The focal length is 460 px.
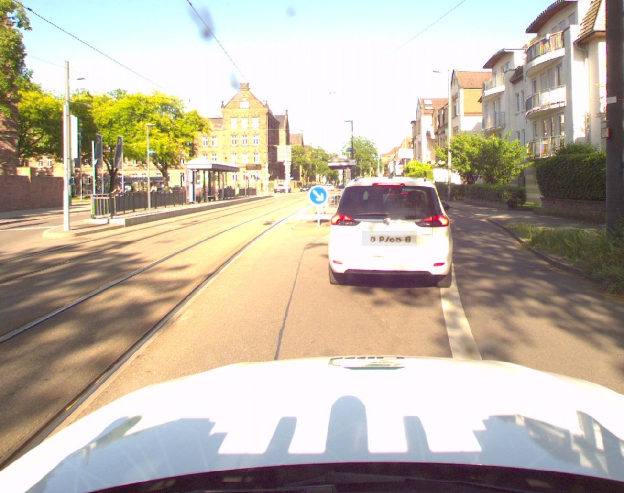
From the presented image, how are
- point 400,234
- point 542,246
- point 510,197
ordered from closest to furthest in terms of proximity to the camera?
point 400,234 → point 542,246 → point 510,197

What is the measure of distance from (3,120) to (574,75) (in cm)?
4255

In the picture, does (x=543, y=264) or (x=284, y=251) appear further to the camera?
(x=284, y=251)

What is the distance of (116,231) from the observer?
1690 centimetres

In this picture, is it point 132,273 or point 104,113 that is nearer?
point 132,273

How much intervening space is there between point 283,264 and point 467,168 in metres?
27.0

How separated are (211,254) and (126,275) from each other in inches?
90.5

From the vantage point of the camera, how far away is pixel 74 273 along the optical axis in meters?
8.97

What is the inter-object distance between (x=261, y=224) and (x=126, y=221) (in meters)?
5.15

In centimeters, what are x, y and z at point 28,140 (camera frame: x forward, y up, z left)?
(5938, 1312, 3405)

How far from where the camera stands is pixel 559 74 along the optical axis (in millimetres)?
24033

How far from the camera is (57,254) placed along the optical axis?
11741 millimetres

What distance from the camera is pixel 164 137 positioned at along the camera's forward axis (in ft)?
175

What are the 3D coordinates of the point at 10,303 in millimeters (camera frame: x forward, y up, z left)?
(6802, -691, 3939)

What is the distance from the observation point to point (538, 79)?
87.2 ft

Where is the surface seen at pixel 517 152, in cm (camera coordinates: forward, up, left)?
(2678, 563, -1272)

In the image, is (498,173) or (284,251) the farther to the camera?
(498,173)

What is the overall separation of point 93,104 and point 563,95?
51.6 metres

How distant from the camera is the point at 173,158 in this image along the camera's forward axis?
54566 millimetres

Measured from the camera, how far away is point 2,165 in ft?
131

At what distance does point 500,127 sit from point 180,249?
97.1 feet

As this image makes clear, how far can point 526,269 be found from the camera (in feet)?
26.1

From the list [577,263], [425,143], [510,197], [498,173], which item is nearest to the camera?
[577,263]
